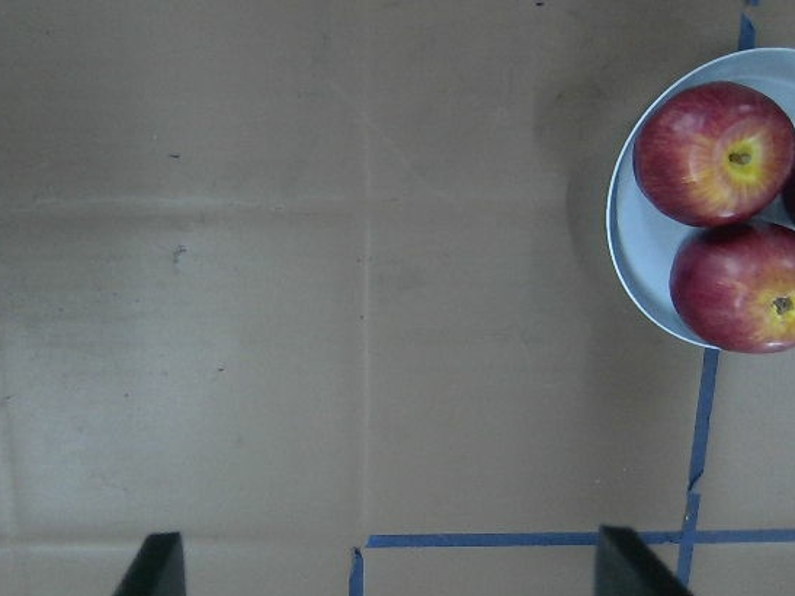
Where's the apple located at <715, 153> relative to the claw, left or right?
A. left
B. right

B.

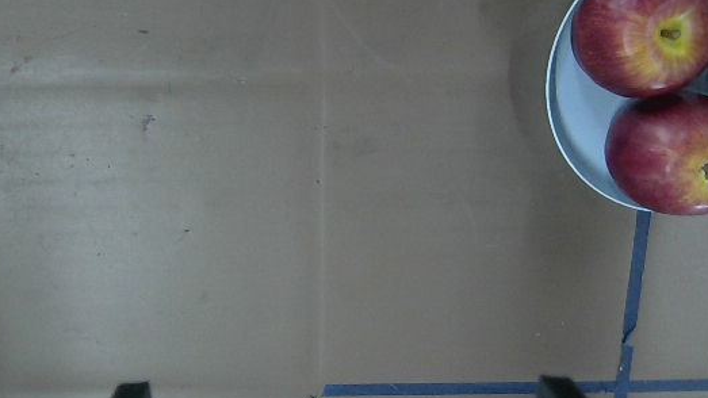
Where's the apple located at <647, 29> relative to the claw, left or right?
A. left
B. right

B.

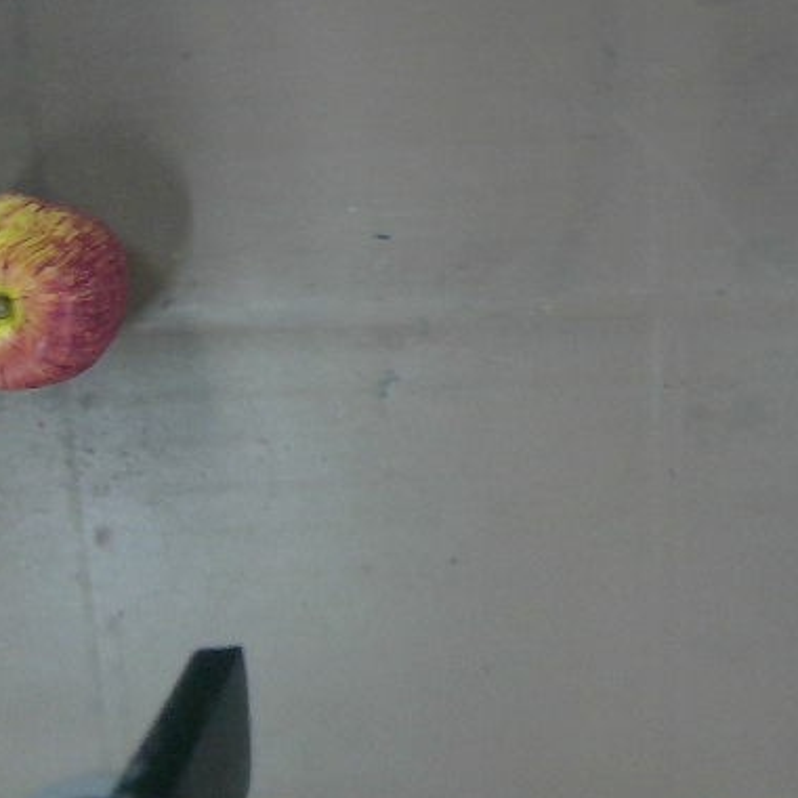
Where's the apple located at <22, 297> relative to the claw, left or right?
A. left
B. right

A.

